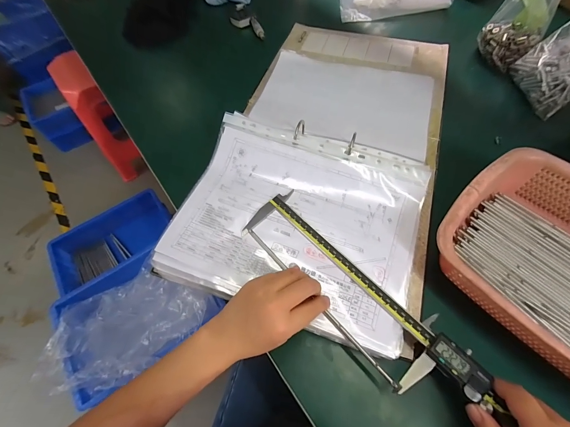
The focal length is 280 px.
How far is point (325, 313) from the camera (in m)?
0.32
